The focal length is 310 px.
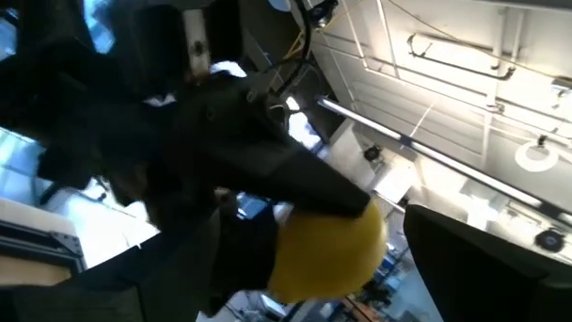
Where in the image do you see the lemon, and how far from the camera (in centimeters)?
[326,249], 10.7 centimeters

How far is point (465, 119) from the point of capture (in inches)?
130.32

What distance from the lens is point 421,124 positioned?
4021 millimetres

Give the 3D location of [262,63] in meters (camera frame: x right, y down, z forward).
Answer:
(-0.297, -1.253, 3.924)

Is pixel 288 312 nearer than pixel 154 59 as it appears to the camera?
No

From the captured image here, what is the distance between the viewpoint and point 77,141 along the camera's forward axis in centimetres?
17.6

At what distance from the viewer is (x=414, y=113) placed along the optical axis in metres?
3.922

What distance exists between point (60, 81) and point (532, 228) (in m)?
4.677

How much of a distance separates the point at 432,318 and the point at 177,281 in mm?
4146

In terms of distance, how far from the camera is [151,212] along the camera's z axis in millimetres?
149

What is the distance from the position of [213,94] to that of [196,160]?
1.09 inches

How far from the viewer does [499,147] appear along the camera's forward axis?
3.245m

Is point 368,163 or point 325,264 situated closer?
point 325,264

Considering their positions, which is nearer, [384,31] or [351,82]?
[384,31]

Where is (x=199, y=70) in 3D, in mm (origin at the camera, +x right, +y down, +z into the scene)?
(-36, -38, 129)

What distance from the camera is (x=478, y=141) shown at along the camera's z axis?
342.5 cm

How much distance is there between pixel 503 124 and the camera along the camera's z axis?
2.955 m

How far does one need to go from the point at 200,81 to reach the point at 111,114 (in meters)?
0.059
